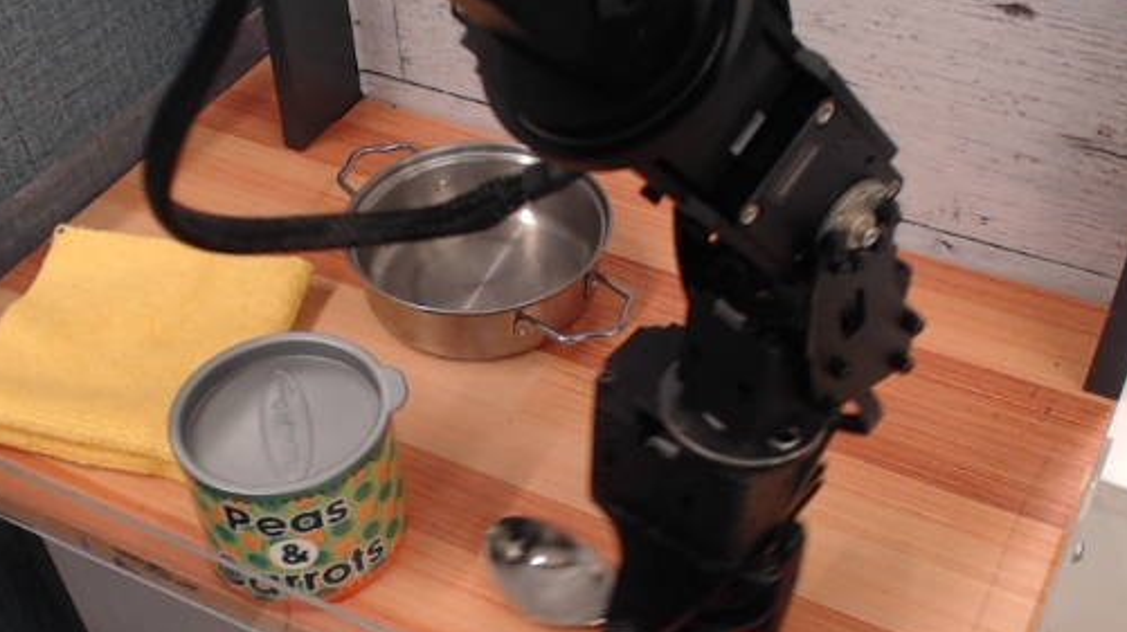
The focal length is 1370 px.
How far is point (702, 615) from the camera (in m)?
0.355
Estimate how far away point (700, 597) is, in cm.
34.1
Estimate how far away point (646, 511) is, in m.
0.354
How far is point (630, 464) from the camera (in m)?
0.347
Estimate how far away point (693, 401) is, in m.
0.327
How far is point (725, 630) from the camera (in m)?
0.354
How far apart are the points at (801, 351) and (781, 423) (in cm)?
2.1
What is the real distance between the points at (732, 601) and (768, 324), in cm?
12.9
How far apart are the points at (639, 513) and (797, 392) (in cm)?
6.5
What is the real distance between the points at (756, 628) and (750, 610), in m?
0.007
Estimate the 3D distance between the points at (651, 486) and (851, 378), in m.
0.064
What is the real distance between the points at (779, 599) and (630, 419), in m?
0.084
